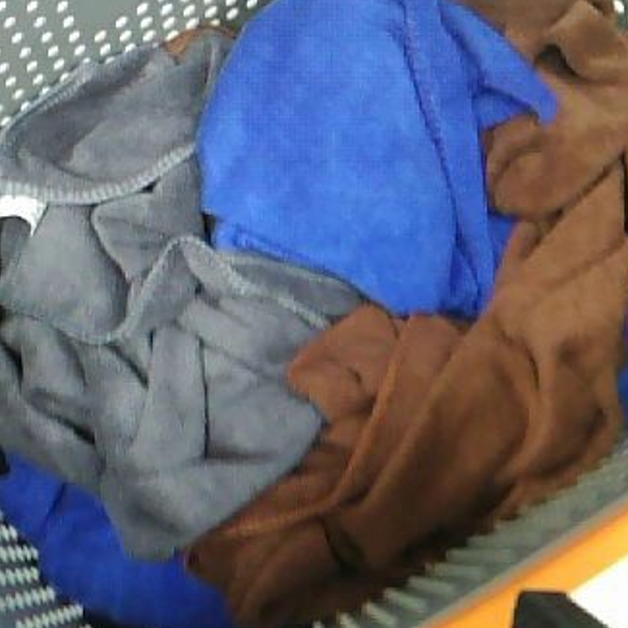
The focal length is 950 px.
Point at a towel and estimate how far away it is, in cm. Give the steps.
Location: (352, 105)
Edge pixels: (219, 78), (481, 176)
Apparent size = sqrt((481 - 219)**2 + (176 - 78)**2) = 280 px
Actual size ~ 11.6 cm
Distance from the camera = focal length * actual size / apparent size = 950 * 11.6 / 280 = 39.4 cm
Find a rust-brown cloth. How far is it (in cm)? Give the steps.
Location: (460, 420)
Edge pixels: (348, 608), (622, 31)
Apparent size = sqrt((622 - 348)**2 + (608 - 31)**2) = 639 px
Actual size ~ 25.4 cm
Distance from the camera = focal length * actual size / apparent size = 950 * 25.4 / 639 = 37.8 cm
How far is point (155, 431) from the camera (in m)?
0.363
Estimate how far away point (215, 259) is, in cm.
39.3
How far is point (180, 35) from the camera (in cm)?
41.7
